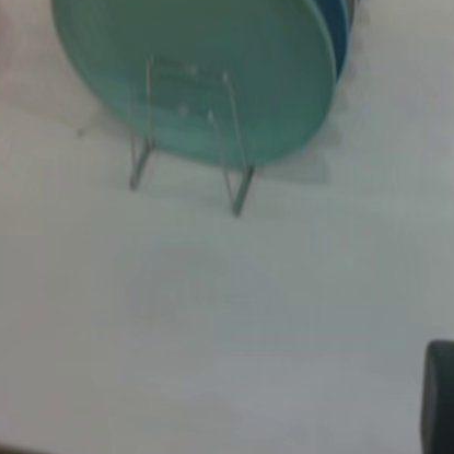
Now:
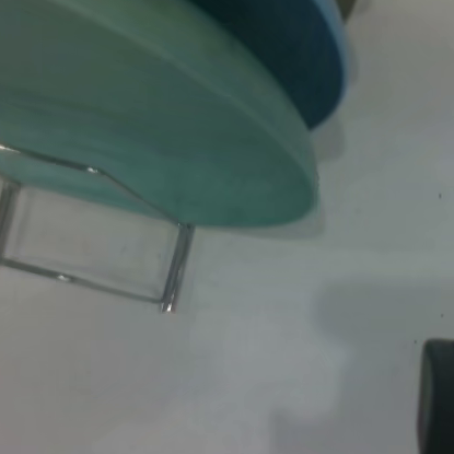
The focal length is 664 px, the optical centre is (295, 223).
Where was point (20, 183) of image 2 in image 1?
[154, 144]
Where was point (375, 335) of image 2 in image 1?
[365, 231]
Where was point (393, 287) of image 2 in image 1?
[375, 207]
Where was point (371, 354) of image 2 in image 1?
[362, 241]
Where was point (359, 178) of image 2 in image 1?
[352, 153]
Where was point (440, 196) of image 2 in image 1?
[401, 163]
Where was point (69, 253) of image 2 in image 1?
[178, 183]
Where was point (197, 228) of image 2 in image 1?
[256, 169]
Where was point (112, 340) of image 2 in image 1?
[202, 229]
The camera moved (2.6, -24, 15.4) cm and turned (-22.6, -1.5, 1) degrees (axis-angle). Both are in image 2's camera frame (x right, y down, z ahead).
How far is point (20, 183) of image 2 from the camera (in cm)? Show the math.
In image 1: (154, 144)
Lens distortion: small
Without the rotation = (154, 144) rotated by (22.6, 1.5, -1) degrees = (150, -147)
Shift in y = -147 − 183 = -330 px
Pixels from centre = -147 − 223 = -370 px
Depth = (focal length × move down − pixels from centre × move ahead) / shift = (664 × (-24) − (-370) × 15.4) / (-330) = (-15936 − (-5698)) / (-330) = -10238 / (-330) = 31.0 cm
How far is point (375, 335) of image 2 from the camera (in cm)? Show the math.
In image 1: (365, 231)
Lens distortion: small
Without the rotation = (365, 231) rotated by (22.6, 1.5, -1) degrees = (387, -46)
Shift in y = -46 − 335 = -381 px
Pixels from centre = -46 − 223 = -269 px
Depth = (focal length × move down − pixels from centre × move ahead) / shift = (664 × (-24) − (-269) × 15.4) / (-381) = (-15936 − (-4142.6)) / (-381) = -11793.4 / (-381) = 31.0 cm
